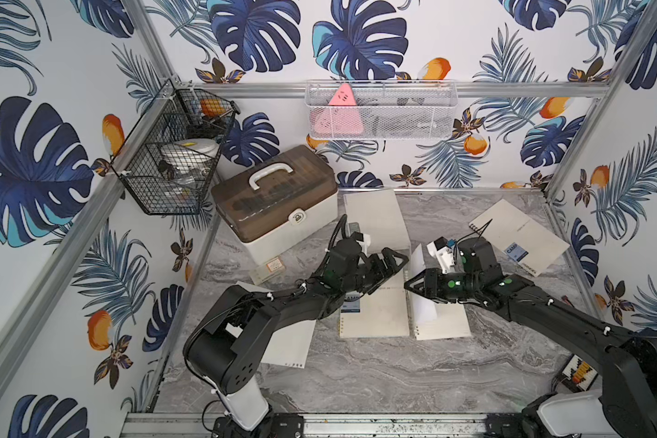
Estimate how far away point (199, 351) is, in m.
0.481
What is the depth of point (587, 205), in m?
1.073
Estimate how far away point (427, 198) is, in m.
1.224
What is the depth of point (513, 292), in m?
0.616
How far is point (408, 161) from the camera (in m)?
1.185
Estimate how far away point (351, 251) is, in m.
0.720
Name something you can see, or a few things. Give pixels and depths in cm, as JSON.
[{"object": "brown lid storage box", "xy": [255, 200], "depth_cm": 99.1}]
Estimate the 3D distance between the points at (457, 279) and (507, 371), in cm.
31.3
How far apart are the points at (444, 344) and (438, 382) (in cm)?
9.9
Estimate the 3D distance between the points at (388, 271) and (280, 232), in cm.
34.5
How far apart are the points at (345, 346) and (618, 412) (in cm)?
58.9
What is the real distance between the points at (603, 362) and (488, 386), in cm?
44.3
